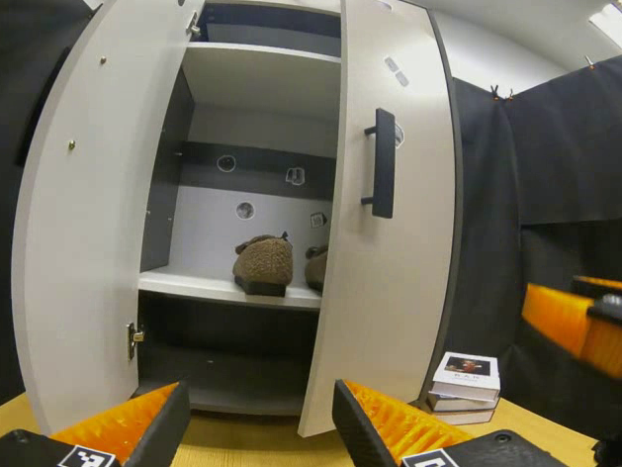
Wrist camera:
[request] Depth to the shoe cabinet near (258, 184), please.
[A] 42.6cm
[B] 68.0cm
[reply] B
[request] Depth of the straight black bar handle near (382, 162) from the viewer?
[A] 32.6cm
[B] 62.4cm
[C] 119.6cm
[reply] A
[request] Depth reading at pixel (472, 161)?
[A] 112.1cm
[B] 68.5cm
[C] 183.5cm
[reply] A
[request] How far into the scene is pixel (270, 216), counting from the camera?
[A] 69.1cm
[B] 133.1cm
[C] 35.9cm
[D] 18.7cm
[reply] A
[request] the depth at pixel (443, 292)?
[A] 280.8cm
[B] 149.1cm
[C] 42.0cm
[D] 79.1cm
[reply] C
